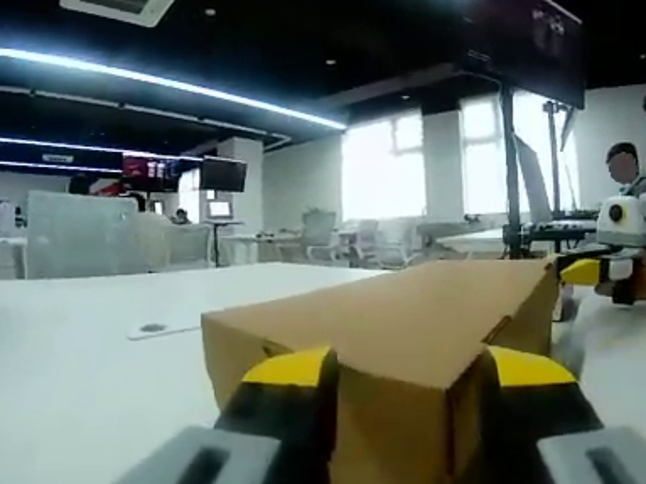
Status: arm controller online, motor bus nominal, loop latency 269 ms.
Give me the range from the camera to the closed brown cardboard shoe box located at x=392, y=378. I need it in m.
about 0.11 meters

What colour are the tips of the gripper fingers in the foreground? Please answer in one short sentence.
The tips of the gripper fingers are yellow.

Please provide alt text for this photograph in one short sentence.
A robotic gripper is positioned at a cardboard box on a white table in an office.

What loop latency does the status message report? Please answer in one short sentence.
The reported loop latency is 269 ms.

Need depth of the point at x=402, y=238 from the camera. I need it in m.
about 4.60 meters

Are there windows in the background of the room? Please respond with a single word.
Yes

